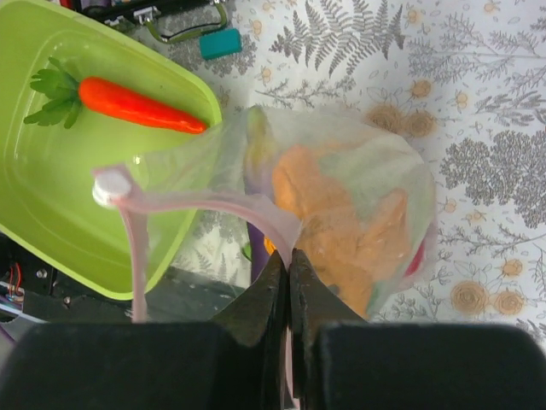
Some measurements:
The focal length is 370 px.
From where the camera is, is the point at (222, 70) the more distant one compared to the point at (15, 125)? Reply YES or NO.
NO
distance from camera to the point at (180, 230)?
40.8 centimetres
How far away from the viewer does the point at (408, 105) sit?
41.1 centimetres
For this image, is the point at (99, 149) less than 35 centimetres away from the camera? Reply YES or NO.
NO
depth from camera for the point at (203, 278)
49.3 centimetres
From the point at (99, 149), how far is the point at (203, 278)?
23.3 centimetres
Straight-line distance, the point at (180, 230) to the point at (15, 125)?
33.5 centimetres
